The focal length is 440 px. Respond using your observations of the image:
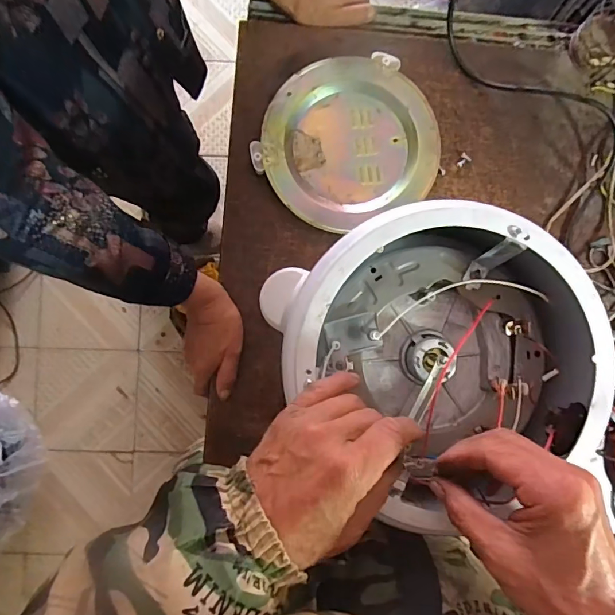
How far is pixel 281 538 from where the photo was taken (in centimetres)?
24.9

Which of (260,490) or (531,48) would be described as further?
(531,48)

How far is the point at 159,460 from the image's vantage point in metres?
1.211

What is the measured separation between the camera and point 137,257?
0.388 meters

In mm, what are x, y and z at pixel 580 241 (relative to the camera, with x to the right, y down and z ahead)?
(330, -79, 533)

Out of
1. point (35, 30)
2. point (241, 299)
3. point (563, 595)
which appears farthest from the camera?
point (241, 299)

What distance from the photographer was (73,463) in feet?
3.740

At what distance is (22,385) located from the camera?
112.3 centimetres

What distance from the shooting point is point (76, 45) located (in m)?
0.361

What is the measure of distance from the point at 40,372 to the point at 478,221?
1.167 metres

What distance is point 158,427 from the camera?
1205 mm

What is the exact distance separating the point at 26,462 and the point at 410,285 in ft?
3.561

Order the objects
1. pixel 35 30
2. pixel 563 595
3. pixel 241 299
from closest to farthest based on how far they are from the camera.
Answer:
pixel 563 595 < pixel 35 30 < pixel 241 299

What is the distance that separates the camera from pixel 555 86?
0.539m

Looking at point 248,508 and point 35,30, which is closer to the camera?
point 248,508

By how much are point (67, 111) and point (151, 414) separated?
98.4 cm

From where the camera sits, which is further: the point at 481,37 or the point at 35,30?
the point at 481,37

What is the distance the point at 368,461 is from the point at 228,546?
0.296ft

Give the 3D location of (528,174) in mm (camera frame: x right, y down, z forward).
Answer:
(267, -161, 535)

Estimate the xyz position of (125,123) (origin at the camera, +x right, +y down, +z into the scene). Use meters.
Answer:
(-0.184, -0.187, 0.447)

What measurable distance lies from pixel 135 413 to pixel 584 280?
3.723 feet

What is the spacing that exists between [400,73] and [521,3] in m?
0.543

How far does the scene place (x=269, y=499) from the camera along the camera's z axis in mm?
256
